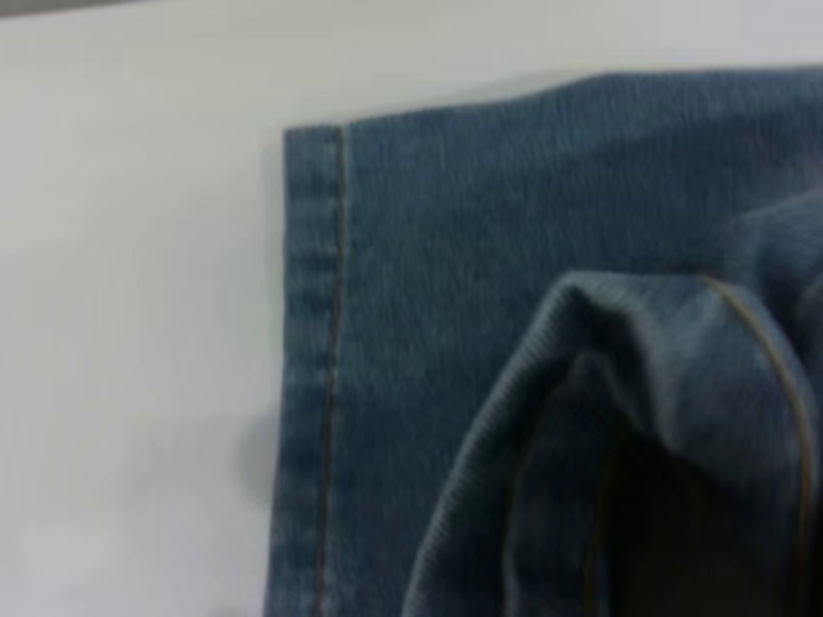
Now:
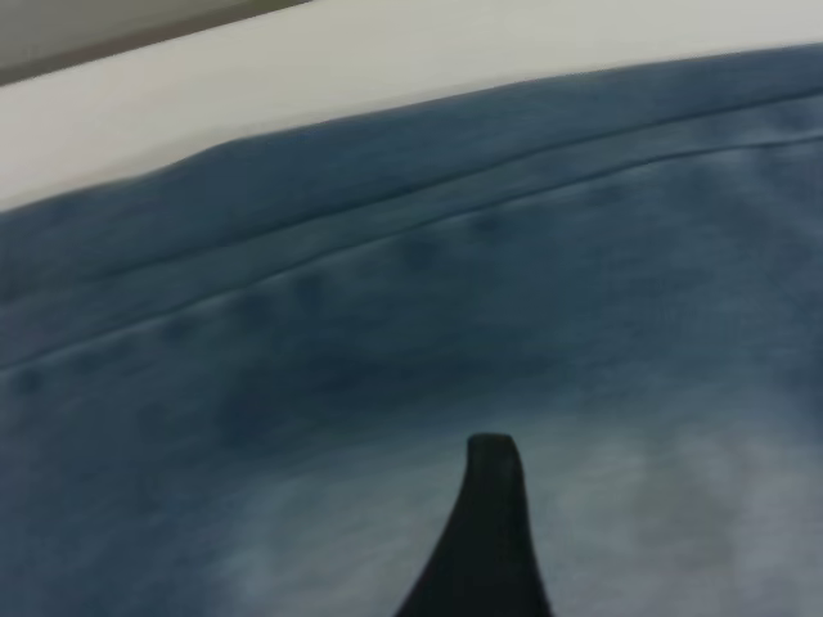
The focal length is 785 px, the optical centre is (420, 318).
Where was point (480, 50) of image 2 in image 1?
[759, 24]
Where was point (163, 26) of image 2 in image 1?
out of view
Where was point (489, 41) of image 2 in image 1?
[768, 17]
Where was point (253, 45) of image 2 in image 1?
out of view
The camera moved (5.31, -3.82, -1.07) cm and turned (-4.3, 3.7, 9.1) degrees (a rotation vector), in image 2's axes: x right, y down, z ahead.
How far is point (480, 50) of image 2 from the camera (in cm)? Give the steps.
In image 1: (759, 24)
Lens distortion: small
Without the rotation = (759, 24) rotated by (4.3, -3.7, -9.1) degrees = (656, -84)
Disparity in x = 656 - 480 = 176 px
Pixels from centre = 656 - 420 = 236 px
Depth = (focal length * move right - pixels from centre * move ahead) / disparity = (785 * 5.31 - 236 * (-1.07)) / 176 = (4168.35 - (-252.52)) / 176 = 4420.87 / 176 = 25.1 cm
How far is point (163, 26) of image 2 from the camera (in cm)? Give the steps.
In image 1: out of view, so can't triangulate
Depth by eye ~ 24.9 cm
